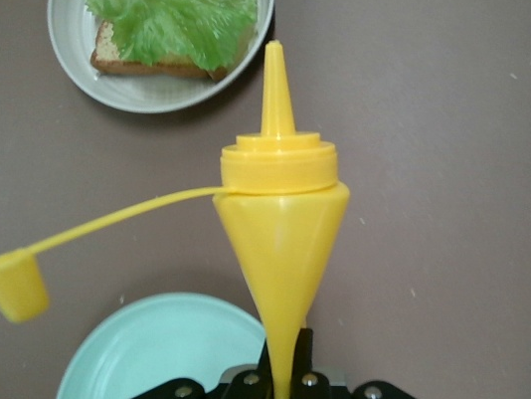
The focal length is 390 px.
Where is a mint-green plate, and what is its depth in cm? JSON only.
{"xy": [168, 336], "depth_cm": 30.3}
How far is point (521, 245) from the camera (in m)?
0.298
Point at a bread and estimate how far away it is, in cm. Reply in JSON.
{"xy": [106, 60], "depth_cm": 32.4}
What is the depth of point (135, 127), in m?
0.337
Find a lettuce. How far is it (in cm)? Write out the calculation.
Pixel: (194, 15)
Endpoints: (107, 20), (256, 20)
Span in the image = 256 - 107 = 149 px
Actual span ~ 12.6 cm
Distance from the camera = focal length * actual span / span in the image = 390 * 12.6 / 149 = 33.0 cm
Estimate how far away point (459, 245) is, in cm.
30.2
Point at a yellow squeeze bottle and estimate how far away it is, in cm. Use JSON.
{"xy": [282, 207], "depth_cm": 11.6}
